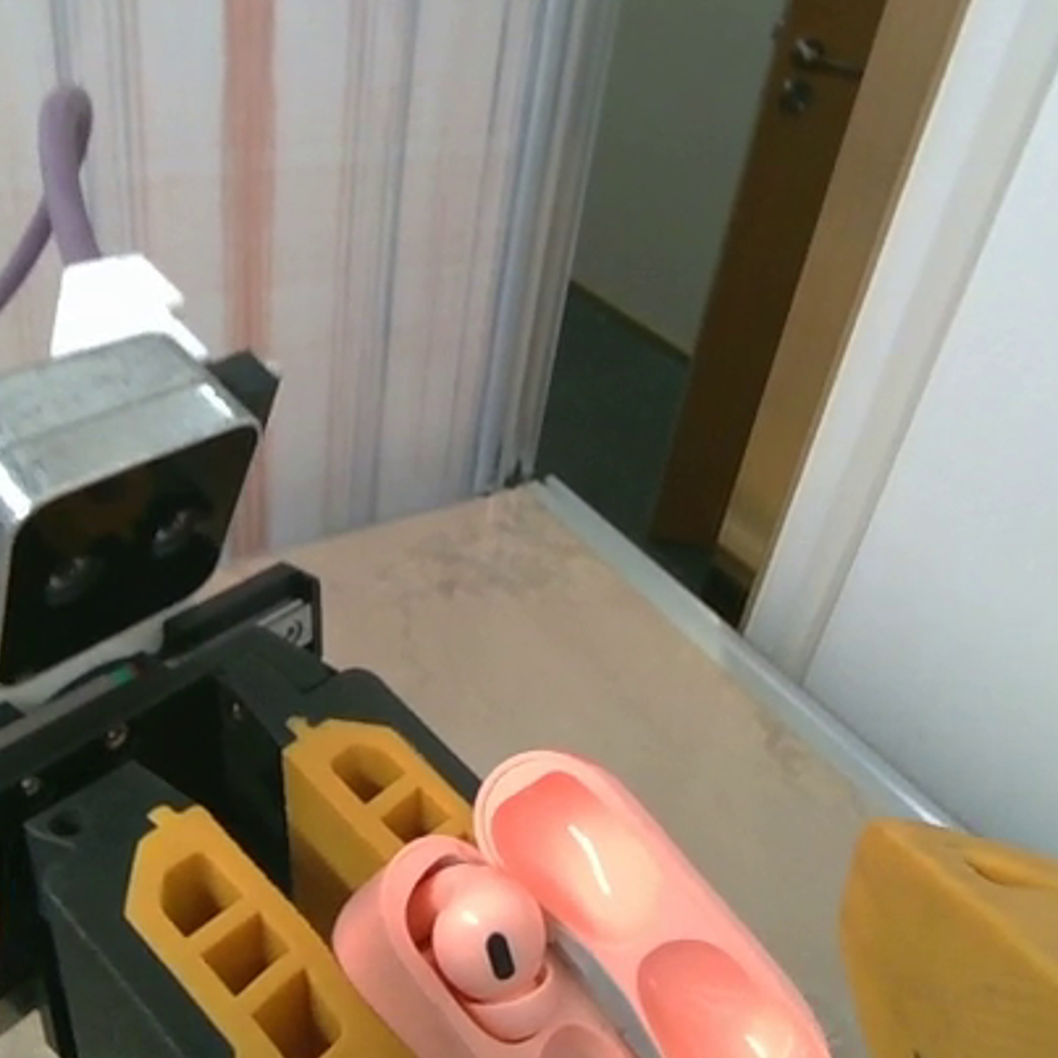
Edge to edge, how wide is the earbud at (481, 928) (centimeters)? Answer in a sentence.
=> The span of the earbud at (481, 928) from edge to edge is 1.5 cm.
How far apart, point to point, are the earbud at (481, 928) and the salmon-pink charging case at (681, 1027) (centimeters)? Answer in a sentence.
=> The estimated distance from the salmon-pink charging case at (681, 1027) to the earbud at (481, 928) is 3.0 cm.
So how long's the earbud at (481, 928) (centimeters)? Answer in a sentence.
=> The maximum extent of the earbud at (481, 928) is roughly 2.3 cm.
